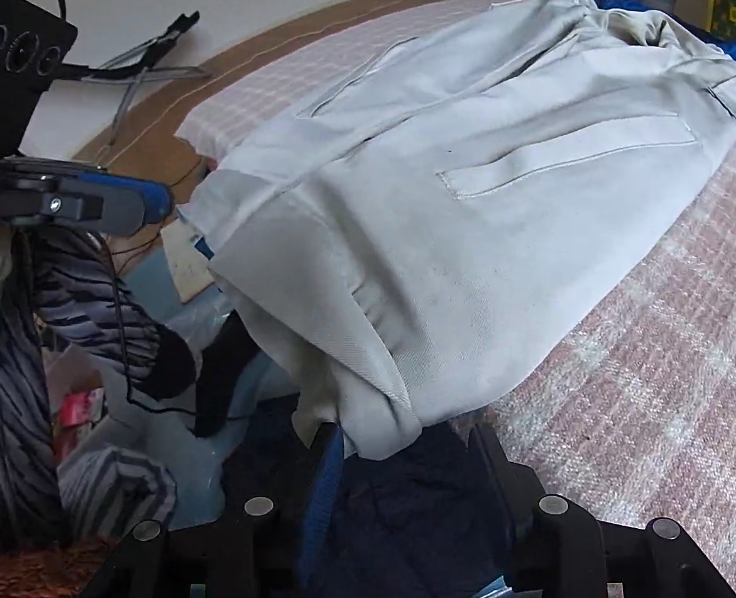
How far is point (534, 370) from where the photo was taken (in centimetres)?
13.0

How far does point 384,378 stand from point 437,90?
204 millimetres

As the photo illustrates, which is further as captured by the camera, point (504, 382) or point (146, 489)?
point (146, 489)

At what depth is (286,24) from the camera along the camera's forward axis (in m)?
2.023

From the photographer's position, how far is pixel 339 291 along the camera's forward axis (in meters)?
0.128

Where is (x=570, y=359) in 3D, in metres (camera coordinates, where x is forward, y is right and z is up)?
(0.129, 0.075, -0.022)

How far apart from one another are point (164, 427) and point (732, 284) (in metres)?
0.671

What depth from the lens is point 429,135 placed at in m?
0.173

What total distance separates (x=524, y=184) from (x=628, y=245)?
52 mm

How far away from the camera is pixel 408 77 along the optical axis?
238mm

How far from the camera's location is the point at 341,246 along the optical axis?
144mm

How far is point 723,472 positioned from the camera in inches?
3.29

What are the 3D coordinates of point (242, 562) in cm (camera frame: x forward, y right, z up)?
(5.7, -2.5, -4.8)

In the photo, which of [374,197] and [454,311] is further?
[374,197]

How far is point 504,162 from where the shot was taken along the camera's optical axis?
153 millimetres

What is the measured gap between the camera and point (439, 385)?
0.377 feet

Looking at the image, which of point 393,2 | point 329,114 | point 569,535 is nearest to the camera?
point 569,535

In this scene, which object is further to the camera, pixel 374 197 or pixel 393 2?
pixel 393 2

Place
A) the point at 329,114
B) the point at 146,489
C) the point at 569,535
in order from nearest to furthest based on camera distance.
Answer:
the point at 569,535 < the point at 329,114 < the point at 146,489

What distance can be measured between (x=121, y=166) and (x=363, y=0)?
1844 mm

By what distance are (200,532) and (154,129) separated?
1.791 metres

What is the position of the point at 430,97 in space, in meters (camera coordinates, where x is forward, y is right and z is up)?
(0.222, 0.037, 0.130)

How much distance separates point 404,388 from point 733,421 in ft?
0.428
